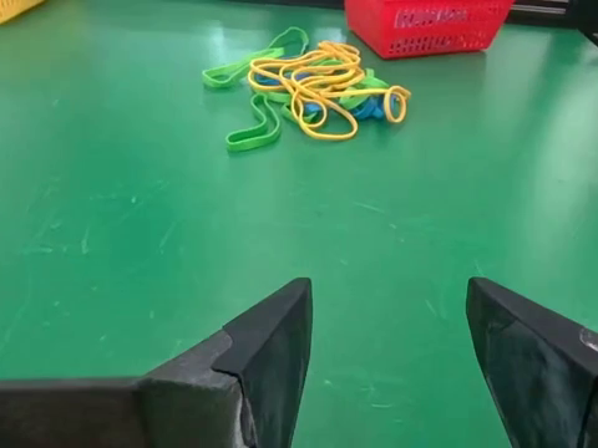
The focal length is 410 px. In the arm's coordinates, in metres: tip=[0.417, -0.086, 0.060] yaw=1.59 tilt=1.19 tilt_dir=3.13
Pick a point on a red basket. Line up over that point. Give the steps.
Red basket: pixel (405, 29)
Going straight down, the gripper lands at: (365, 401)
Offset right in the picture ≈ 0.039 m
Offset up in the picture ≈ 0.324 m
Picture right, in the arm's axes = (cos(yaw), sin(yaw)) = (cos(1.59), sin(1.59)) = (-0.019, 1.000)
Picture up, in the arm's axes = (-sin(yaw), cos(yaw)) = (-1.000, -0.019)
Move = offset right · picture right + offset up · picture up = 0.039 · (-0.019, 1.000) + 0.324 · (-1.000, -0.019) = (-0.325, 0.033) m
Goal = tip + move = (0.417, -0.086) + (-0.325, 0.033) = (0.092, -0.053) m
Distance to move = √((-0.325)² + 0.033²) = 0.327 m
Lined up before moving (within 0.02 m)? 0.327 ≥ 0.02, so no
